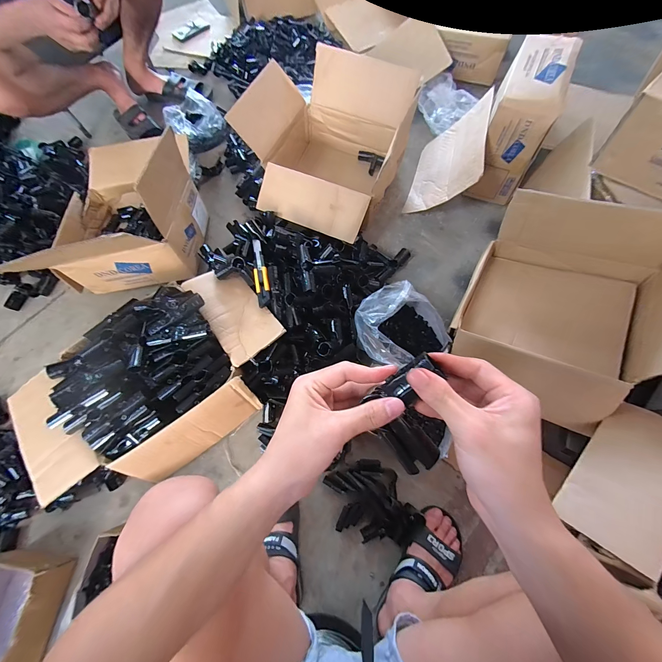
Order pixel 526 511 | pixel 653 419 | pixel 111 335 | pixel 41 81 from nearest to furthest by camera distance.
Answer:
pixel 526 511
pixel 653 419
pixel 111 335
pixel 41 81

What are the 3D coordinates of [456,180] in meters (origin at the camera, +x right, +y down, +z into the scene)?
(0.349, -0.417, 0.820)

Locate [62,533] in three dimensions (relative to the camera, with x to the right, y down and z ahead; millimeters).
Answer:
(-597, 449, 659)

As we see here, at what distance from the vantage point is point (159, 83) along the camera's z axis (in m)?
1.183

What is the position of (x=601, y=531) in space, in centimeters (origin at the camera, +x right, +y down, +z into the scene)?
(42.8, 31.7, 47.0)

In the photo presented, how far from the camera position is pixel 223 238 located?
3.129 ft

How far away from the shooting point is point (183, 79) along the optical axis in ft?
3.736

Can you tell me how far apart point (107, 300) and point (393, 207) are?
91.5 cm

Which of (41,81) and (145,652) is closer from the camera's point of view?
(145,652)

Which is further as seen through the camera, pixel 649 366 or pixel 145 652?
pixel 649 366

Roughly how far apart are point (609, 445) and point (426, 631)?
437mm

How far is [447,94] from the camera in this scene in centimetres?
107.8

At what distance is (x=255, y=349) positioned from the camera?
66.9 cm

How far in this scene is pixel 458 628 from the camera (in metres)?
0.346

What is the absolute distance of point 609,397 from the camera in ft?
1.806

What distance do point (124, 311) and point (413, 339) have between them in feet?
2.242

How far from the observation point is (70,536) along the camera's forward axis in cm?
64.4

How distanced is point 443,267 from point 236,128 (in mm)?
703

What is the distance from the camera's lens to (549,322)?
0.686 m

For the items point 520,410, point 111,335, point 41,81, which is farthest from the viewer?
point 41,81

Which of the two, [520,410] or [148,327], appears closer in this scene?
[520,410]

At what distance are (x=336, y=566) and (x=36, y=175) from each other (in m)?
1.387

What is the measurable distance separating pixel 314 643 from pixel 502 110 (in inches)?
44.38
